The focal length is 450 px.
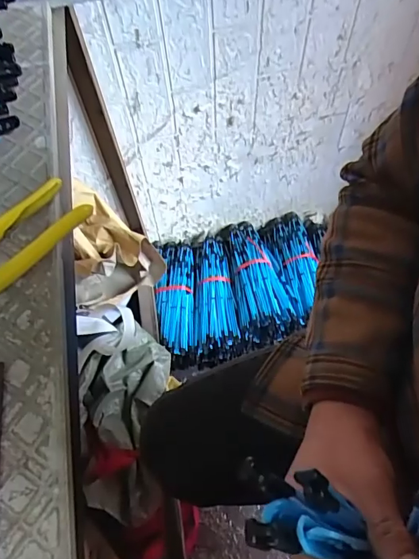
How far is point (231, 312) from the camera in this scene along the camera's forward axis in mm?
1018

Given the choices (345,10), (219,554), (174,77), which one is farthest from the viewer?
(219,554)

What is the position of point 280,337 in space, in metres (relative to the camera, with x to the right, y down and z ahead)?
(0.162, 0.132, 1.010)

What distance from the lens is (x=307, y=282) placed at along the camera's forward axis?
3.427ft

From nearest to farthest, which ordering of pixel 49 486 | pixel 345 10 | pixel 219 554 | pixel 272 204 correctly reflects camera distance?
pixel 49 486, pixel 345 10, pixel 219 554, pixel 272 204

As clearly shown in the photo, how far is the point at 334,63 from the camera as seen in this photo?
0.790 metres

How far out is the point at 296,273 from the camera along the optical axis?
3.466 ft

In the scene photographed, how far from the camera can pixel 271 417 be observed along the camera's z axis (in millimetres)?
453

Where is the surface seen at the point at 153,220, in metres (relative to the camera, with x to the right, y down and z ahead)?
(-0.136, -0.142, 1.102)

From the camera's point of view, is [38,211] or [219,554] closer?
[38,211]

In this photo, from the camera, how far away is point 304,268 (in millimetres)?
1060

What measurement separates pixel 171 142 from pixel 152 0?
26.6cm

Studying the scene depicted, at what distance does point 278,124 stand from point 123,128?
0.986ft

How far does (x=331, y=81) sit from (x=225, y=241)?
0.458m

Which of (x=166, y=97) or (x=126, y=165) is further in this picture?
(x=126, y=165)

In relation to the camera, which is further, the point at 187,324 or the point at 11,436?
the point at 187,324

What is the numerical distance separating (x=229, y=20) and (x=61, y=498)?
0.700 meters

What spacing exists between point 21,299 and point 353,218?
243mm

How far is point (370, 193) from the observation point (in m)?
0.322

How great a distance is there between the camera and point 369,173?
1.072ft

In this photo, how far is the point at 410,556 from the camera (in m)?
0.196

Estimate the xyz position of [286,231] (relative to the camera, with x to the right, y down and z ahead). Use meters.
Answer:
(0.193, -0.120, 1.128)

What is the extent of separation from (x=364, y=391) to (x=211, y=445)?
27.5cm
